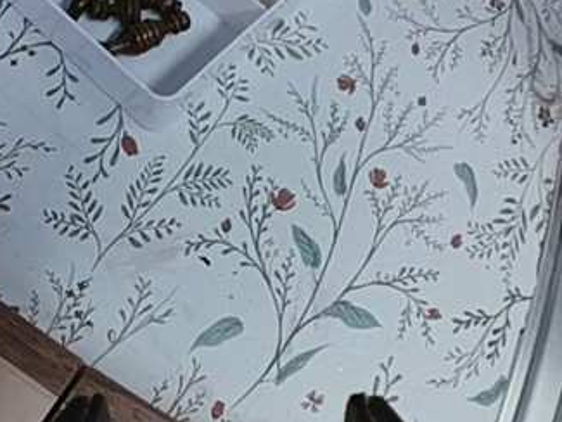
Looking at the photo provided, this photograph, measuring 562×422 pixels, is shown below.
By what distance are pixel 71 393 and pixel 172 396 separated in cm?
5.0

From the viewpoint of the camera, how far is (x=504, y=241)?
0.328 meters

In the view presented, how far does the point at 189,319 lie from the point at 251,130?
0.101 metres

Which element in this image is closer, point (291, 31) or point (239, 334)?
point (239, 334)

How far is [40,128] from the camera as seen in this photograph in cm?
26.4

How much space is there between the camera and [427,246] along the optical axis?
1.019 feet

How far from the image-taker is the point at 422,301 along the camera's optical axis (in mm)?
300

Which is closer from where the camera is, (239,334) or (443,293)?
(239,334)

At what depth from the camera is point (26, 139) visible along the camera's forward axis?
0.260 metres

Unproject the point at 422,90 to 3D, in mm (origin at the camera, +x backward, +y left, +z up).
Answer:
(-341, -86, 70)

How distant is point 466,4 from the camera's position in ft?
1.241

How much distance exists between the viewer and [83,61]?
0.268 metres

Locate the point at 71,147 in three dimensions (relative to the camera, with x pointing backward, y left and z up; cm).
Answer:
(-26.7, 9.9, 2.9)

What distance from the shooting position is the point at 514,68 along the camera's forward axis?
373 mm

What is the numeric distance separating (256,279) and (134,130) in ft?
0.306

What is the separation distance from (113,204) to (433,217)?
0.169m

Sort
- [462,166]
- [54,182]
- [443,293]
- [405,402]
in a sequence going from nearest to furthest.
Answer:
[54,182]
[405,402]
[443,293]
[462,166]

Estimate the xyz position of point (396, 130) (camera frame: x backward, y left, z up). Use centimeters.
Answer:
(-32.7, -6.6, 4.4)

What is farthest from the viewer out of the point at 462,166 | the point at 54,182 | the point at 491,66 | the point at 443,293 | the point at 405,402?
the point at 491,66

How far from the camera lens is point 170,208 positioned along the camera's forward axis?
0.899 feet

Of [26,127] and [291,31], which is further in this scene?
[291,31]

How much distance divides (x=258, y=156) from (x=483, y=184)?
0.137 metres

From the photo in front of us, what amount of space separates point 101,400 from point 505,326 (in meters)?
0.268
